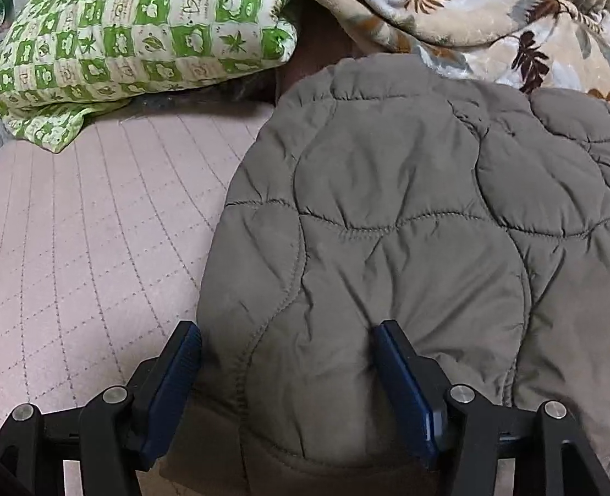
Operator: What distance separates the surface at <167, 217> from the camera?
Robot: Roughly 10.7 inches.
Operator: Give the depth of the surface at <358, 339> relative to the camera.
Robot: Roughly 4.3 inches.
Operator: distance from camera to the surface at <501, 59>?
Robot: Roughly 12.4 inches.
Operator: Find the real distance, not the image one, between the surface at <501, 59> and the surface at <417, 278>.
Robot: Roughly 14.5 inches.
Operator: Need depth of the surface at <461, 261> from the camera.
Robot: Roughly 4.8 inches.
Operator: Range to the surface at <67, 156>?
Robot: Roughly 13.7 inches.
